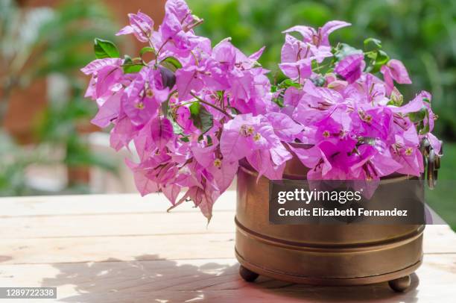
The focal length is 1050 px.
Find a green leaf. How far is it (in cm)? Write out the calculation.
Position in the image: (201, 117)
Edges: (192, 104), (209, 130)
Span in pixels = √((209 − 192)² + (130 − 104)²) = 31 px
Real span ≈ 3.0 cm
Depth = focal length × real span ÷ span in pixels = 1050 × 3.0 ÷ 31 = 101.6 cm
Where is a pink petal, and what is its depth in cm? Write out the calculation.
Position in the image: (108, 111)
Edges: (97, 125), (121, 92)
Span in pixels = √((121 − 97)² + (125 − 92)²) = 41 px
Real span ≈ 4.0 cm
Depth = focal length × real span ÷ span in pixels = 1050 × 4.0 ÷ 41 = 102.4 cm
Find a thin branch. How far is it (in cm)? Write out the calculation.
Position in the image: (211, 105)
Edges: (190, 93), (232, 117)
Span in pixels = √((232 − 190)² + (117 − 93)²) = 48 px
Real span ≈ 4.7 cm
Depth = focal length × real span ÷ span in pixels = 1050 × 4.7 ÷ 48 = 102.8 cm
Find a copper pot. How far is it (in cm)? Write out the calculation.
Position in the image: (319, 244)
Edges: (235, 222), (417, 266)
Span in pixels = √((417 − 235)² + (266 − 222)²) = 187 px
Real span ≈ 19.7 cm
Depth = focal length × real span ÷ span in pixels = 1050 × 19.7 ÷ 187 = 110.6 cm
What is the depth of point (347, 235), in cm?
108.7
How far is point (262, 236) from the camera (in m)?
1.119
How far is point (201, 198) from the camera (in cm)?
107.0
